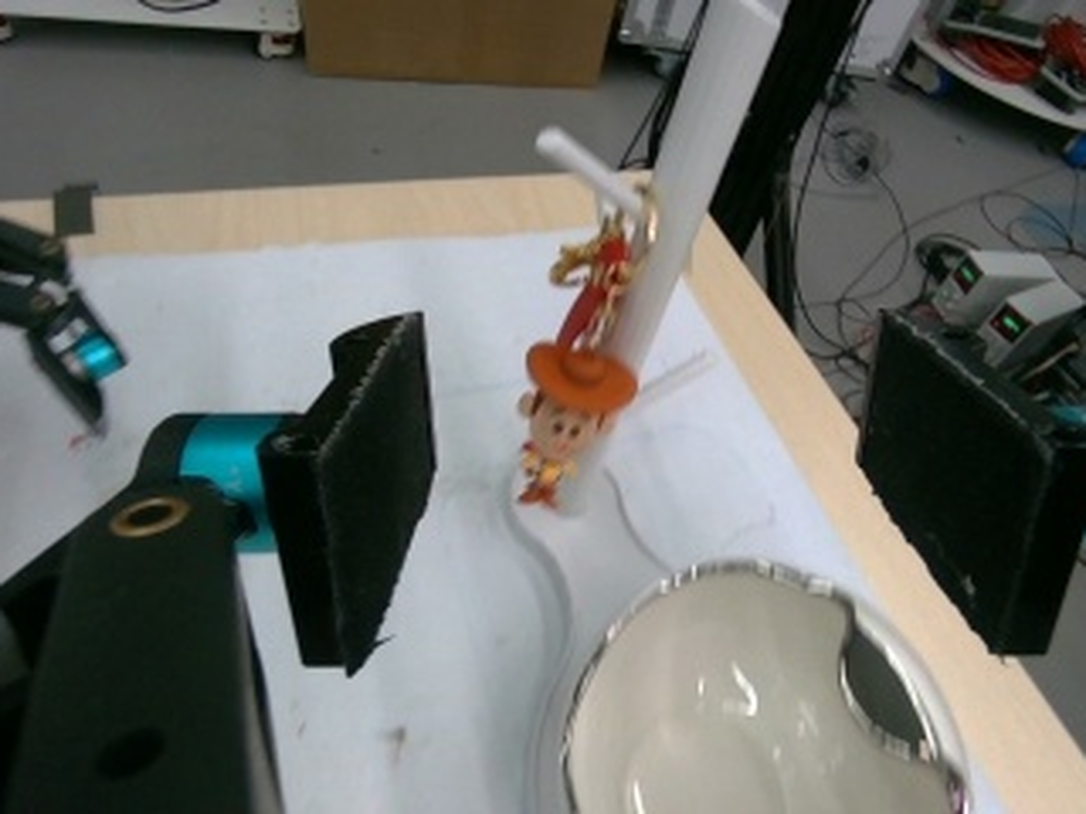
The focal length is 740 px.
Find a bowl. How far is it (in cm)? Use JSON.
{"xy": [758, 707], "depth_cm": 29.5}
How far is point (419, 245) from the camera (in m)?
0.482
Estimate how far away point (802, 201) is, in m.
1.955
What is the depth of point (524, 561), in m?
0.356
